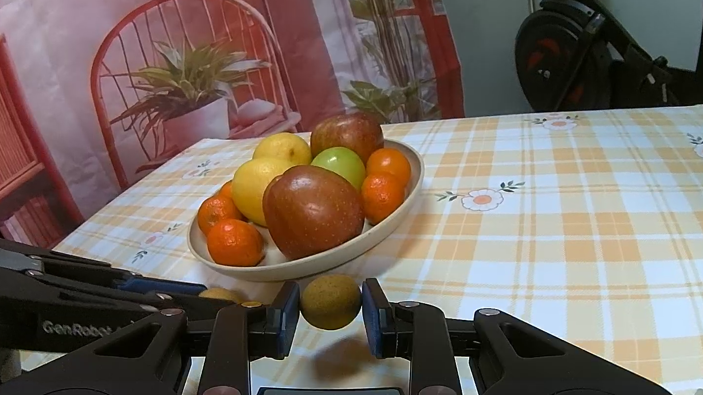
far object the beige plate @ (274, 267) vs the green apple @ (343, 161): The green apple
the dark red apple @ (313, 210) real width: 6.0 centimetres
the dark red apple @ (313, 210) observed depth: 20.8 centimetres
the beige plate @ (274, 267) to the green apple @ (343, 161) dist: 10.1 centimetres
